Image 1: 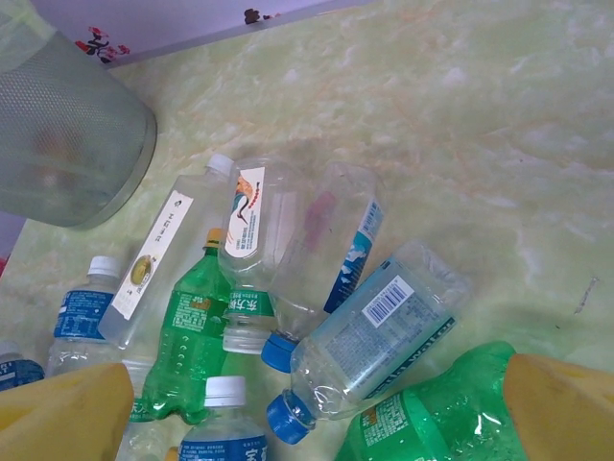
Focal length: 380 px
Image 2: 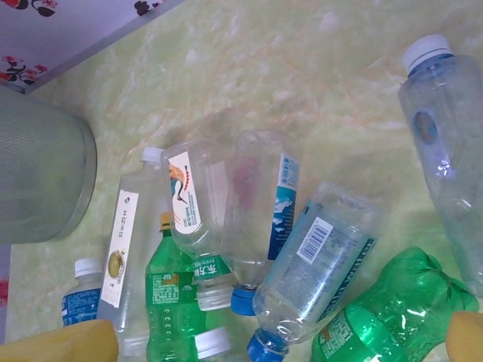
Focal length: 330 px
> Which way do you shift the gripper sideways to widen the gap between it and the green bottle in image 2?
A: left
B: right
A
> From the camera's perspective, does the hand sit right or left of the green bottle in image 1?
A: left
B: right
B
